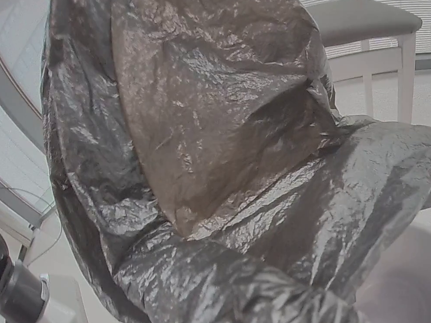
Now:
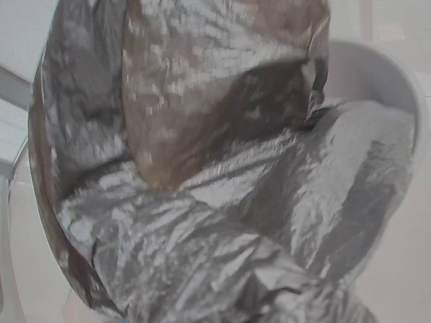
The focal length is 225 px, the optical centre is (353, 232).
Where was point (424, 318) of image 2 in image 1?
out of view
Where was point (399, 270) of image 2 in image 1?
out of view
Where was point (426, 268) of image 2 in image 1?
out of view
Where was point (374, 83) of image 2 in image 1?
out of view
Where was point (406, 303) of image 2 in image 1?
out of view
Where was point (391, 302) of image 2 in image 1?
out of view
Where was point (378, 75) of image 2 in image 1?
out of view
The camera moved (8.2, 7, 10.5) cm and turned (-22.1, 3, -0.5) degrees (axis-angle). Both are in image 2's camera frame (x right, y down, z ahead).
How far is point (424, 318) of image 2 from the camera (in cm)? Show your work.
Match in image 1: out of view, so can't triangulate
Depth: about 39.6 cm
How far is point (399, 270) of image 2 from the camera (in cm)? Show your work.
Match in image 1: out of view, so can't triangulate
Depth: about 40.7 cm
